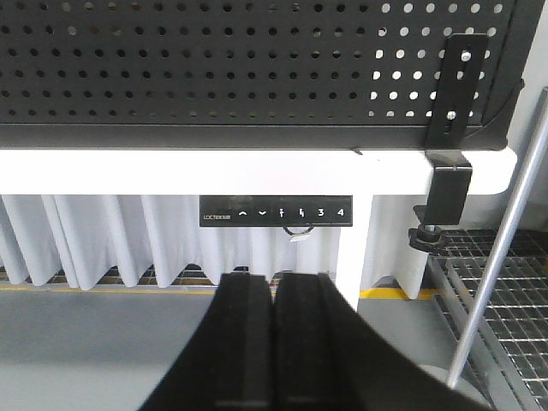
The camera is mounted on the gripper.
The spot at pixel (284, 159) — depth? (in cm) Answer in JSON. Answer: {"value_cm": 35.6}
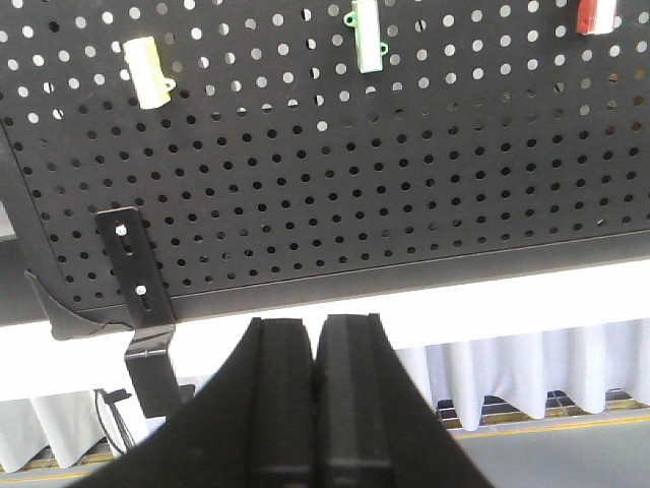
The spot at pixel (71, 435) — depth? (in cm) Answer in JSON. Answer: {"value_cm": 133.9}
